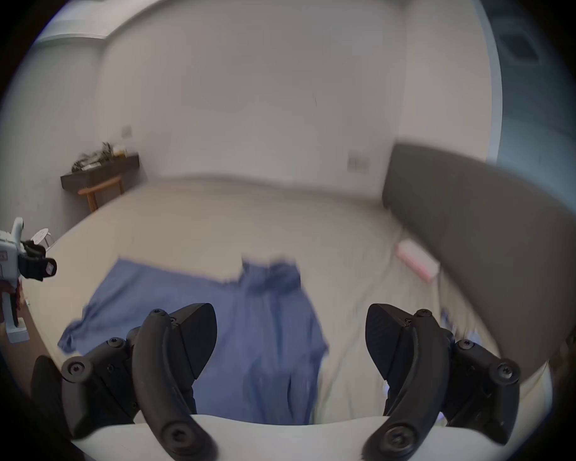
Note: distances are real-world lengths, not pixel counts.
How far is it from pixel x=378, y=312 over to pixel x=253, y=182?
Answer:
129.5 centimetres.
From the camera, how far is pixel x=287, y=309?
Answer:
42.6 centimetres.
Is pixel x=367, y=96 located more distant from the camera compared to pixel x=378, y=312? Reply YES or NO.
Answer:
YES.
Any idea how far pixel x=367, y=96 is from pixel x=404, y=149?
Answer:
47.9 centimetres.
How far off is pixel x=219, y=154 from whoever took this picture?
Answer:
126.3 centimetres.
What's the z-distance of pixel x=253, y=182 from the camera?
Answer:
128.4 centimetres.
